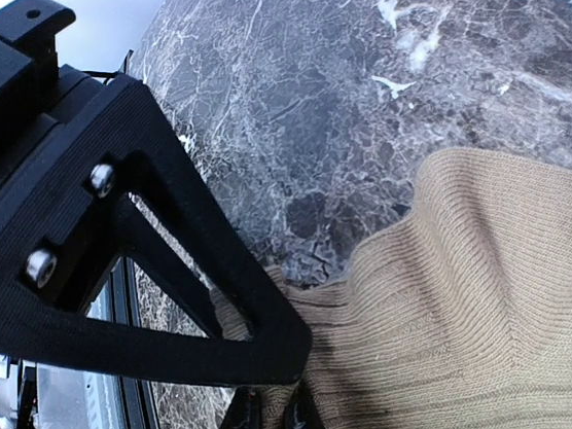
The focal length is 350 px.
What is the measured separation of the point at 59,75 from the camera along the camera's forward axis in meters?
0.066

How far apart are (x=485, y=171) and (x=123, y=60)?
633mm

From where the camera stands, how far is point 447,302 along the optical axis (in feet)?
0.236

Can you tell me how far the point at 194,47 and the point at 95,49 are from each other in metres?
0.396

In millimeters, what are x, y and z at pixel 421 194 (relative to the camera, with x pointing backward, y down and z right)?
(-86, -5, 35)

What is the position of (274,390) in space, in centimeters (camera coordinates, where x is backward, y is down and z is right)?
(-8.8, 4.8, -0.3)

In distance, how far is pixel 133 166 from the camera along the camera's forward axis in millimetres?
71

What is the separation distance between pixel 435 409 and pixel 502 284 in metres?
0.032

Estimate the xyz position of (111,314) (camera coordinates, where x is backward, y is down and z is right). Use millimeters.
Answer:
(-232, 74, -129)

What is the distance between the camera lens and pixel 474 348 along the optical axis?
0.212 ft

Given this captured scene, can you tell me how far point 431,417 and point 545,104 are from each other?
0.257 ft

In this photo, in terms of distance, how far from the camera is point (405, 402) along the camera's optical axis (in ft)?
0.237

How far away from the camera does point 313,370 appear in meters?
0.094

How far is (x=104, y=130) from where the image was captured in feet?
0.205

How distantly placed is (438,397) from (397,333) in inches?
0.74

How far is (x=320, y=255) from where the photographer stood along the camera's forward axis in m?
0.107

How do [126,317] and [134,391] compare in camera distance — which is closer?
[134,391]

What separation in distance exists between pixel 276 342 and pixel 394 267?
0.034 meters

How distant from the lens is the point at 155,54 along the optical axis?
1.148 ft

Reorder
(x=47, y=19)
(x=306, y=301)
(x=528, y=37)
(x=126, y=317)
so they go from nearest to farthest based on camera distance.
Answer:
(x=47, y=19), (x=528, y=37), (x=306, y=301), (x=126, y=317)

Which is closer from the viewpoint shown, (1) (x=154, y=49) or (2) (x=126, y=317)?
(2) (x=126, y=317)

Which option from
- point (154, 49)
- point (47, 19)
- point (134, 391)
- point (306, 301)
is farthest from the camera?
point (154, 49)

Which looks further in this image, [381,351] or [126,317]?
[126,317]
